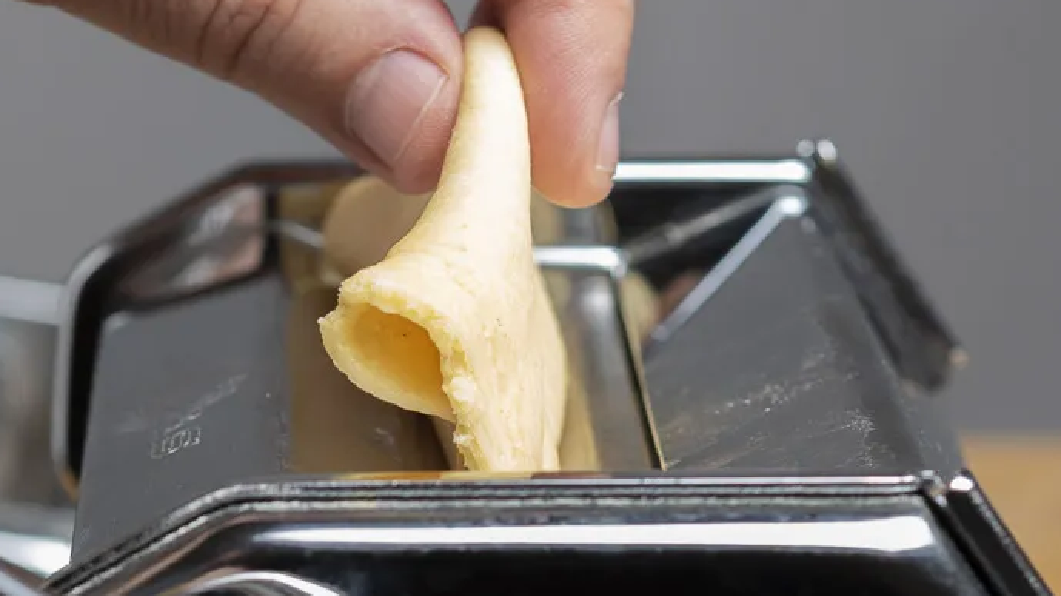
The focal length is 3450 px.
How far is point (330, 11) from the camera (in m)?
0.493
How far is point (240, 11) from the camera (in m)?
0.502
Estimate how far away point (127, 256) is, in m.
0.509
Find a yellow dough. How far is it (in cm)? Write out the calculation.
Pixel: (456, 287)
Endpoints: (467, 36), (467, 468)
Size in the image = 468 − 36 = 432 px
Physical size ≈ 5.3 cm
Depth = focal length × physical size / size in the image = 3450 × 5.3 / 432 = 42.3 cm
